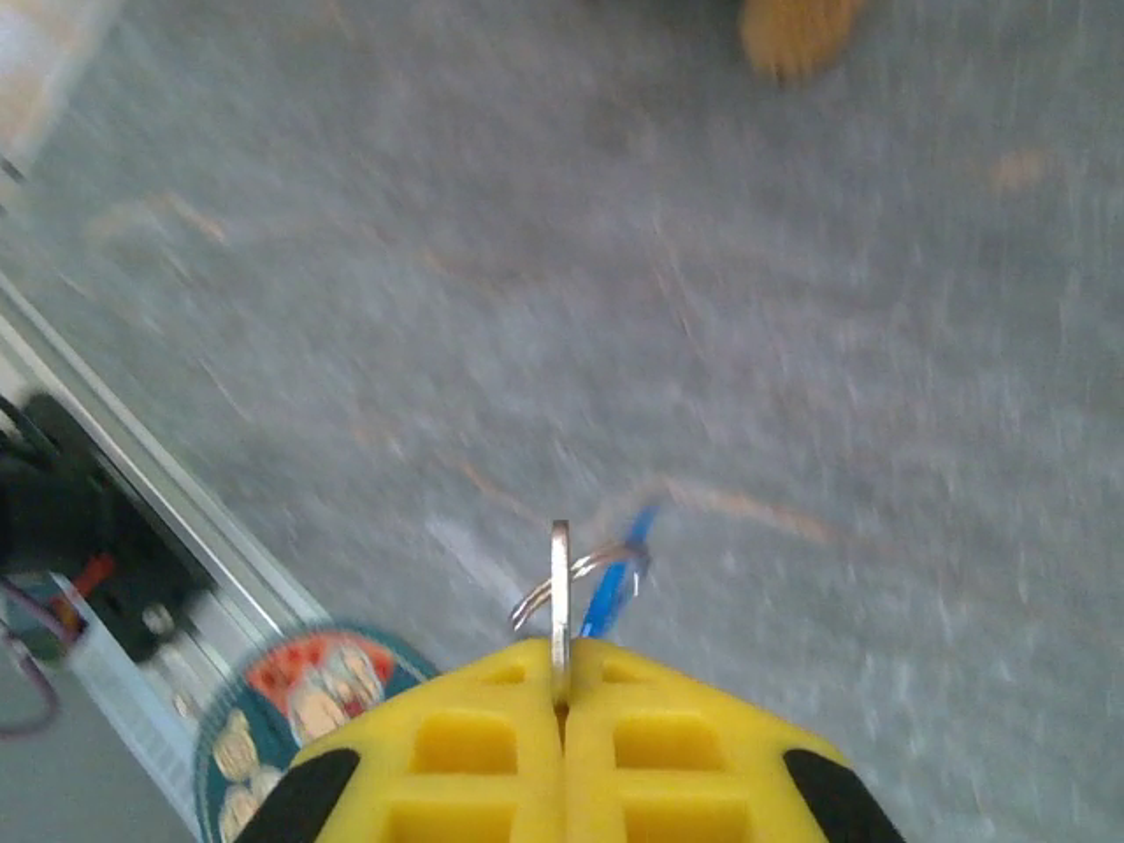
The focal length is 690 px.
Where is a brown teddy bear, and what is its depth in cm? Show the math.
Location: (791, 36)
Edge pixels: (742, 40), (847, 40)
Span in the image = 847 − 742 = 105 px
Actual span ≈ 4.5 cm
Depth = focal length × actual span / span in the image = 690 × 4.5 / 105 = 29.6 cm
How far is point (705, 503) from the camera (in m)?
0.308
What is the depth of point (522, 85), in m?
0.357
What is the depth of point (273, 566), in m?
0.383
